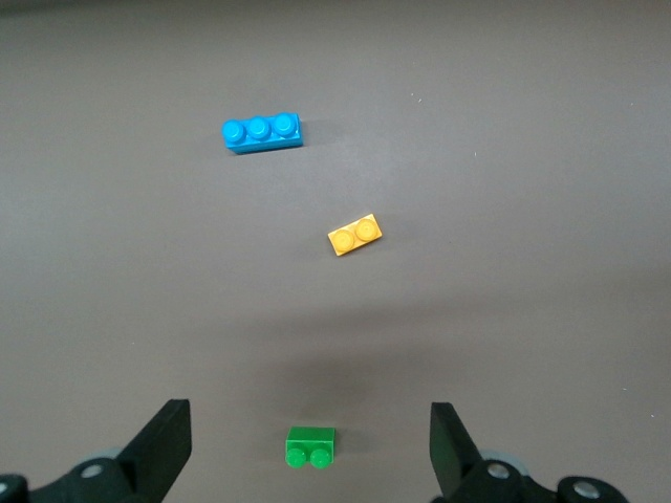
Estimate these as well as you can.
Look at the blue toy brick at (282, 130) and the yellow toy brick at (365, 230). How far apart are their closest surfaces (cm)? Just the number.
11.8
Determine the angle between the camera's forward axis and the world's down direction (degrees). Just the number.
4
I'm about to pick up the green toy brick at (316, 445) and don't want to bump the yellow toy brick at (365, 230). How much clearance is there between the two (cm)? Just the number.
24.1
